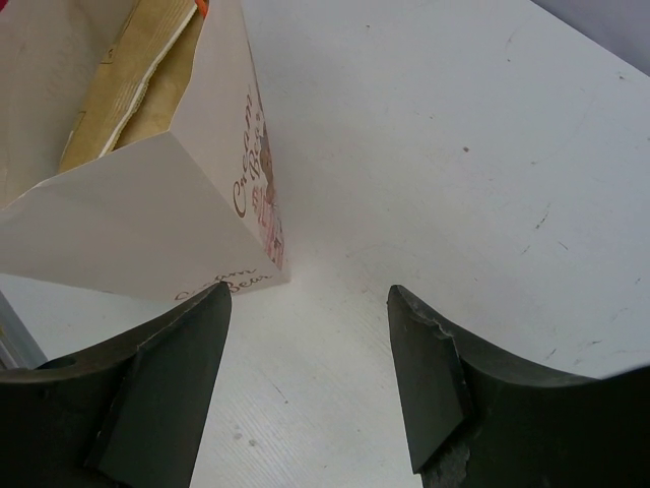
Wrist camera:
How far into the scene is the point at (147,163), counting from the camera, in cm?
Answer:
16.7 centimetres
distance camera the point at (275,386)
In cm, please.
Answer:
38.4 centimetres
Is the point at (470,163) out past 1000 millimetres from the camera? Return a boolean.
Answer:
False
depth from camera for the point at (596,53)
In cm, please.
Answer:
46.7 centimetres
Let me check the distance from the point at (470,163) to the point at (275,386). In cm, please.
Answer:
31.4 centimetres
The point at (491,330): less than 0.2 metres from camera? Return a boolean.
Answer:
False
